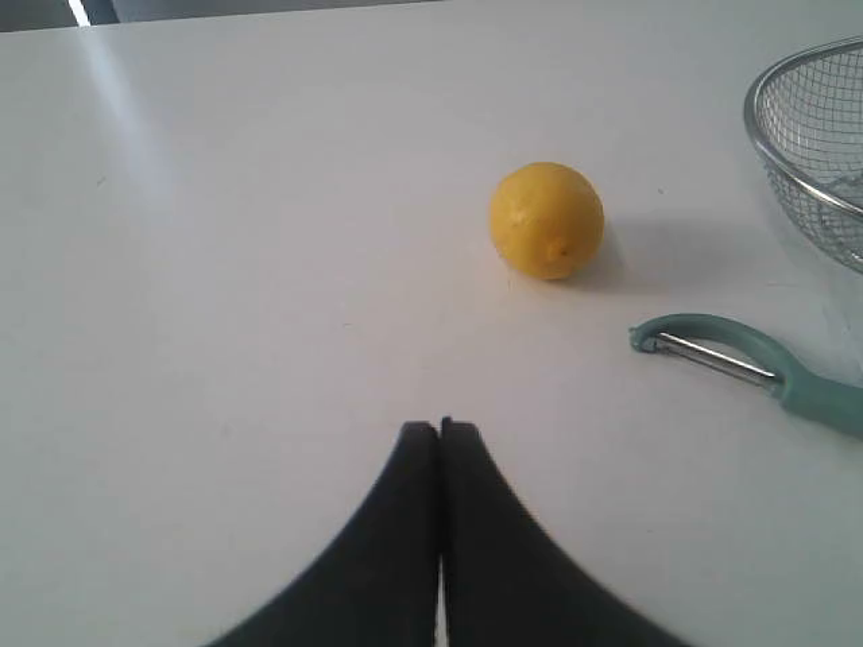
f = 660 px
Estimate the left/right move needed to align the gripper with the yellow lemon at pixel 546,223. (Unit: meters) right: 0.049
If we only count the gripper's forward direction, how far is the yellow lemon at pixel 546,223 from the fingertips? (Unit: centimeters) 18.2
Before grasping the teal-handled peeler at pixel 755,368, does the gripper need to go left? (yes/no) No.
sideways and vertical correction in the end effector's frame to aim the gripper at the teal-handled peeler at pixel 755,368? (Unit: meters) right: 0.130 / down: 0.052
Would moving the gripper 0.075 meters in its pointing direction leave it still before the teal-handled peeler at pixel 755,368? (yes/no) Yes.
